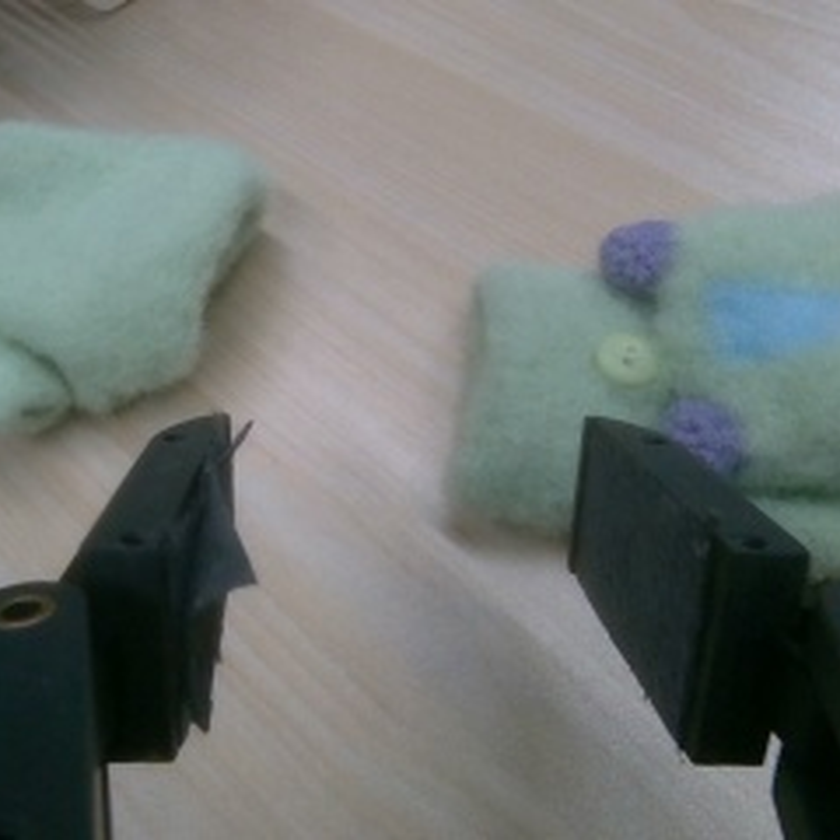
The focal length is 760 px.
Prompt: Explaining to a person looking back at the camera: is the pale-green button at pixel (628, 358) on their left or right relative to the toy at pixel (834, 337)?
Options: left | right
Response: right

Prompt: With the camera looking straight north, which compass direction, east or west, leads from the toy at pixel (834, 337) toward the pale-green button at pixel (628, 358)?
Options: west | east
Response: west

